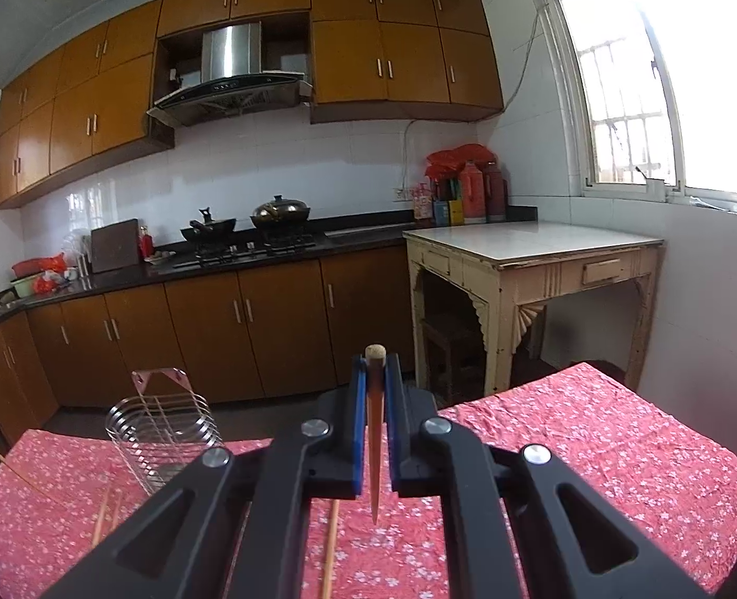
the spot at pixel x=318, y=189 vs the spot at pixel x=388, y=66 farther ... The spot at pixel x=318, y=189
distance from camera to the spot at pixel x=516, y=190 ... 165 cm
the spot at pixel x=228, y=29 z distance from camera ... 114 cm
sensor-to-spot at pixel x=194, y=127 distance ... 153 cm
